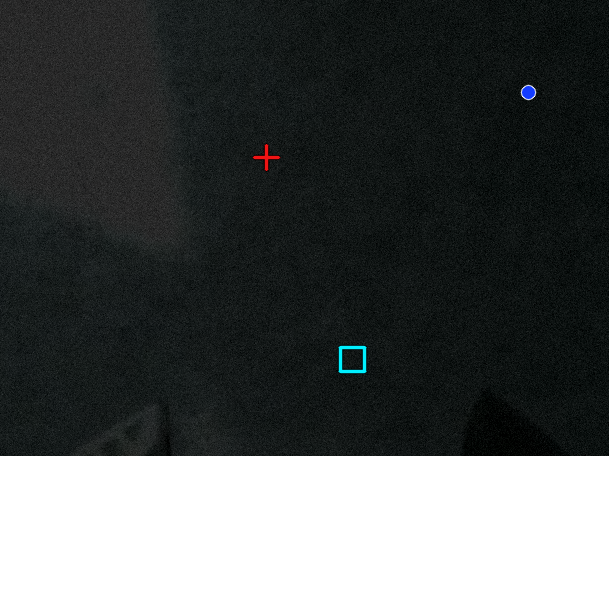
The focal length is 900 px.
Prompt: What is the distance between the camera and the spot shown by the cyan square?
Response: 134 millimeters

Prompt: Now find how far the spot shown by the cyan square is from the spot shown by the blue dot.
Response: 47 millimeters

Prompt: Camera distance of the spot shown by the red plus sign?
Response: 136 millimeters

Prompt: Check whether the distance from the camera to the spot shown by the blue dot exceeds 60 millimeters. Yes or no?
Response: Yes

